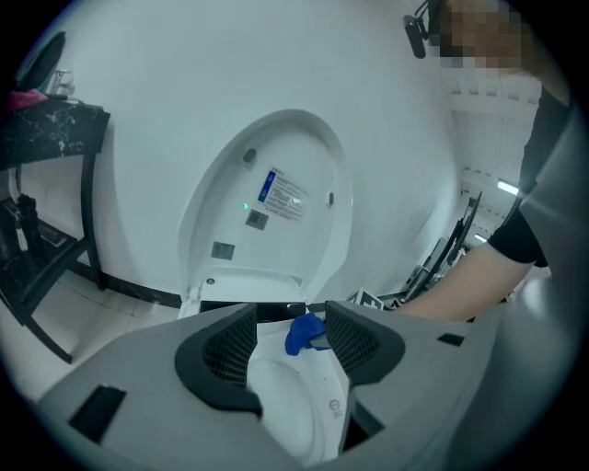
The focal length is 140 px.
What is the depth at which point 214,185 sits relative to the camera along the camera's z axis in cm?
26.6

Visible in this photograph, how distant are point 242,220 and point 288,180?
156 mm

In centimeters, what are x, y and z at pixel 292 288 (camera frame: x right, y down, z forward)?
(-0.9, 18.1, 45.2)

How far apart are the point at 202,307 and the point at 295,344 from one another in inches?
10.00

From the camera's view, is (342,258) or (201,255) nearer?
(201,255)

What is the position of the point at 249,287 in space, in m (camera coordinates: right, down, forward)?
(-0.127, 0.148, 0.369)

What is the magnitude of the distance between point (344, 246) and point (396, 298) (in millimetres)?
2592

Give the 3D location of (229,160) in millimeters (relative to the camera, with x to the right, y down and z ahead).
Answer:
(-140, -161, 261)

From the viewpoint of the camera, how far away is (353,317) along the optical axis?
2.61 inches

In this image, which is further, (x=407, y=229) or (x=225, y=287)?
(x=407, y=229)

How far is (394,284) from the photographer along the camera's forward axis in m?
1.714

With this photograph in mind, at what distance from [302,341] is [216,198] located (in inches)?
16.30

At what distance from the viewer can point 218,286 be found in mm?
323

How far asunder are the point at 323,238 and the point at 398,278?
194.0cm

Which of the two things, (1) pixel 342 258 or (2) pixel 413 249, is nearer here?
(1) pixel 342 258

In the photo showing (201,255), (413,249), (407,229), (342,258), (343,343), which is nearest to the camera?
(343,343)

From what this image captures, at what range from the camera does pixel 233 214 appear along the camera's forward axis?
30.7 centimetres

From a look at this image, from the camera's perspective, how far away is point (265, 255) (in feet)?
1.241

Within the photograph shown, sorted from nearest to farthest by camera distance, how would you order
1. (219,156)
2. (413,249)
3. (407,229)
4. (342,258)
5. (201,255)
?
(219,156), (201,255), (342,258), (407,229), (413,249)

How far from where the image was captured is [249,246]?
0.349 m

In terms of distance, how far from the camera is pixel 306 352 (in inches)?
13.38

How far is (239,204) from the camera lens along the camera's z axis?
308 millimetres

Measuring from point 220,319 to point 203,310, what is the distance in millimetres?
285
